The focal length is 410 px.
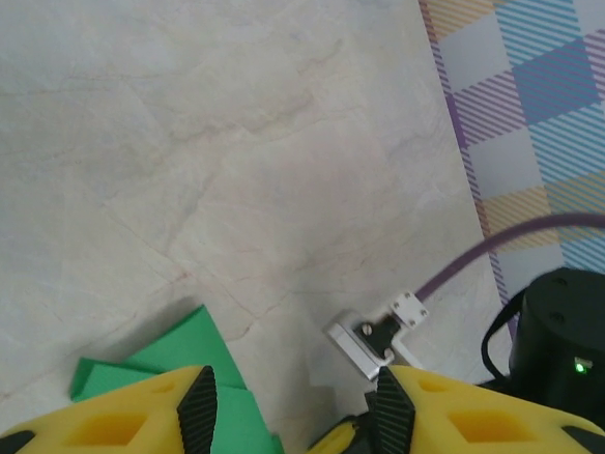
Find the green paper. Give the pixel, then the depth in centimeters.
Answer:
[185, 350], 21.4 centimeters

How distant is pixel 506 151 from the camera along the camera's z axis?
0.619 metres

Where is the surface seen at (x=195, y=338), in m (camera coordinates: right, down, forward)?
(-0.059, 0.061, 0.219)

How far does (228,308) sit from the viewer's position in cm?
24.7

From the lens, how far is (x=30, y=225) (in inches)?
7.01

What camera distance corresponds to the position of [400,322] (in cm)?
23.9

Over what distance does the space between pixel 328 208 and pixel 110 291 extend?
189mm

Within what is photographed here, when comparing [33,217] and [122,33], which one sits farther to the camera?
[122,33]

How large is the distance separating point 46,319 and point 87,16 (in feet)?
0.530

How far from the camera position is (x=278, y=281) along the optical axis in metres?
0.281

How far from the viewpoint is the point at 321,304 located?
0.308 meters

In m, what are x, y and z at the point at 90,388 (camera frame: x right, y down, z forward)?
(-0.093, 0.071, 0.174)

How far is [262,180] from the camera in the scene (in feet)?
0.950

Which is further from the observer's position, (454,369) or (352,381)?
(454,369)

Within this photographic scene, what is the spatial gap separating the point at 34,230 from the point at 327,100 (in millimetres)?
266

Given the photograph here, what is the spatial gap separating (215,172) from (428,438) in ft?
0.732

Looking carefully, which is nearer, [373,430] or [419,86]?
[373,430]

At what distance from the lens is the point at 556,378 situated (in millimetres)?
201
